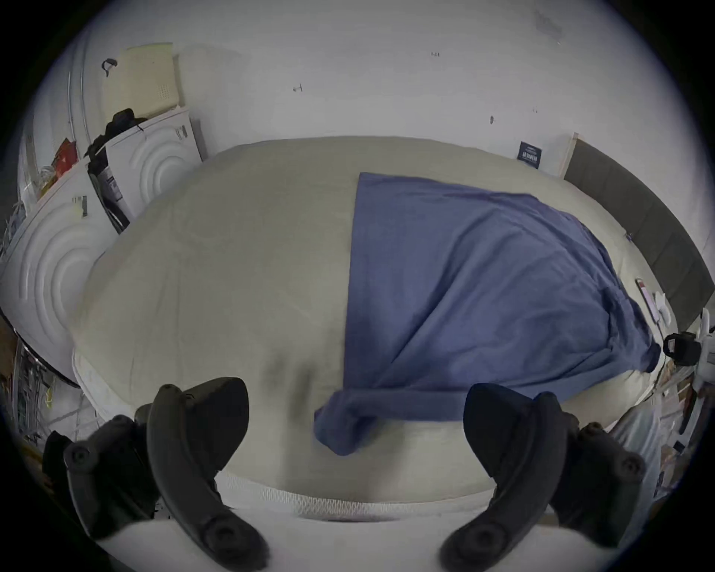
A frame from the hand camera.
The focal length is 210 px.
Operator: Now determine: the surface at <310, 294> or the surface at <247, 228>, which is farther from the camera?
Robot: the surface at <247, 228>
Operator: which one is more distant the surface at <429, 194> or the surface at <420, 147>
Robot: the surface at <420, 147>
Operator: Of the surface at <263, 123> and the surface at <256, 277>, is the latter farther from the camera?
Robot: nope
